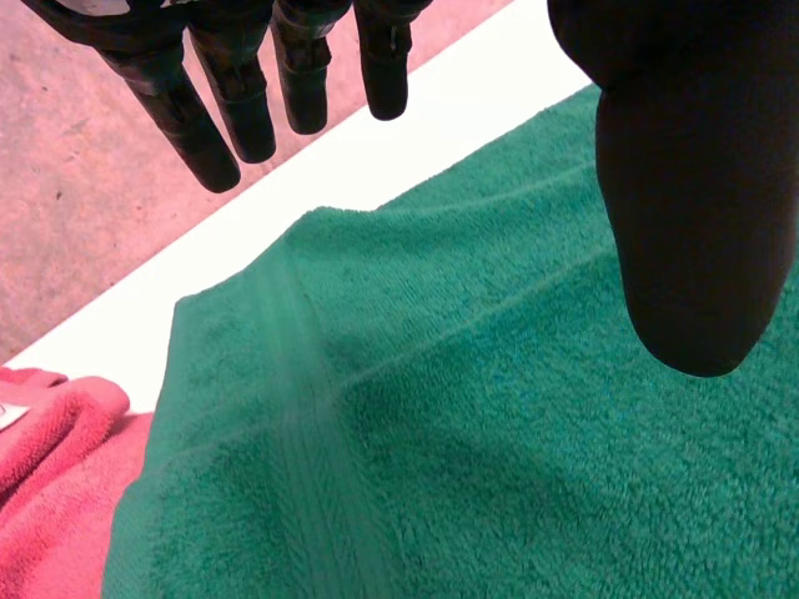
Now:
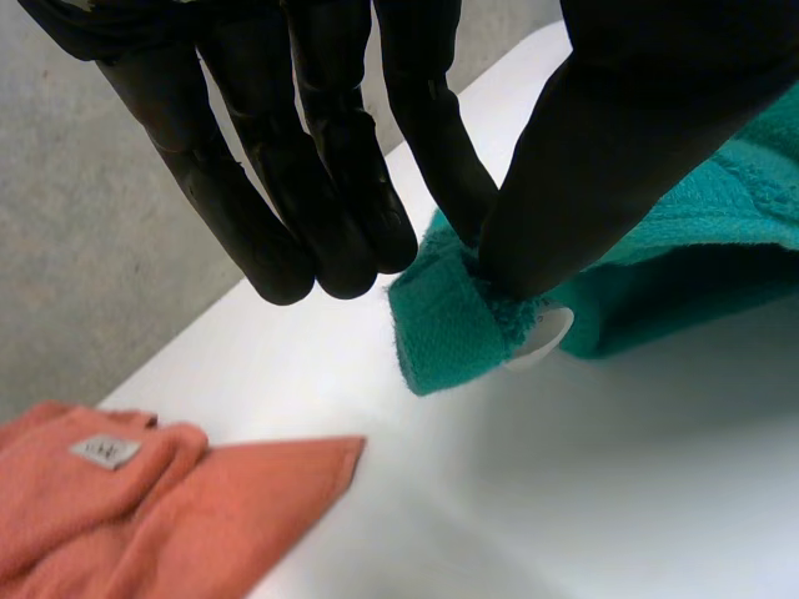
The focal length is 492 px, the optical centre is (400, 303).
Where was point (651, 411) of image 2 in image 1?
out of view
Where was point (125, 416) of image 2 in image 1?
[19, 376]
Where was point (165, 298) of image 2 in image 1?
[93, 238]
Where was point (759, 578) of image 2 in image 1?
out of view
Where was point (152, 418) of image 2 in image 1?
[58, 379]
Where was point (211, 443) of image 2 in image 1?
[134, 408]
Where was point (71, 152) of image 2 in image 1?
out of view
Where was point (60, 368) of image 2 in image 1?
out of view
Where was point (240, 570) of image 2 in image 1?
out of view
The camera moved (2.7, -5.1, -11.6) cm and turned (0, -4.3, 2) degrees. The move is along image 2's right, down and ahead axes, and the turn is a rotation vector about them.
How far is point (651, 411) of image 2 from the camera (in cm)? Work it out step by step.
Same point in image 1: out of view, so can't triangulate
Depth by eye ≈ 26.0 cm
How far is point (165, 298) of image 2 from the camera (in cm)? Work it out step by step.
Same point in image 1: (93, 238)
Lens distortion: small
Corrected for the turn = (93, 238) rotated by (0, 4.3, -2) degrees = (140, 250)
Disparity in y = 250 − 298 = -48 px
Pixels from centre = 250 − 303 = -53 px
Depth = (focal length × move down − pixels from centre × move ahead) / disparity = (492 × (-5.1) − (-53) × (-11.6)) / (-48) = (-2509.2 − 614.8) / (-48) = -3124 / (-48) = 65.1 cm
